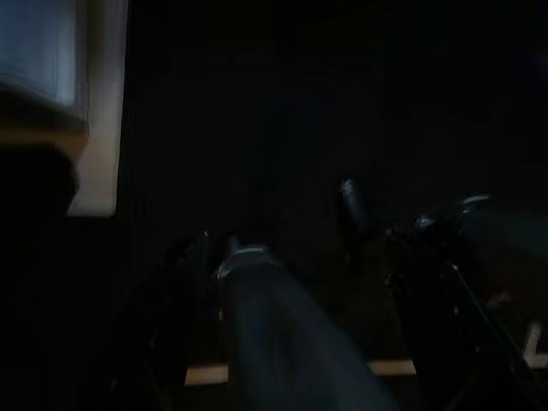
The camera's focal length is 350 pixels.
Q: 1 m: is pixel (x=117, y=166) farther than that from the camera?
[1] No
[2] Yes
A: [1] No
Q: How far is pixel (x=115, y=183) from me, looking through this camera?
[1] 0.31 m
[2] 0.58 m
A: [2] 0.58 m
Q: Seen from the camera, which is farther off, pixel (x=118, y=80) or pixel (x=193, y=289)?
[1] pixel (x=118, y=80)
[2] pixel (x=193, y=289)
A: [1] pixel (x=118, y=80)
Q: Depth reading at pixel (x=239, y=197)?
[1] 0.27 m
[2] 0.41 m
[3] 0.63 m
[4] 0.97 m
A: [3] 0.63 m
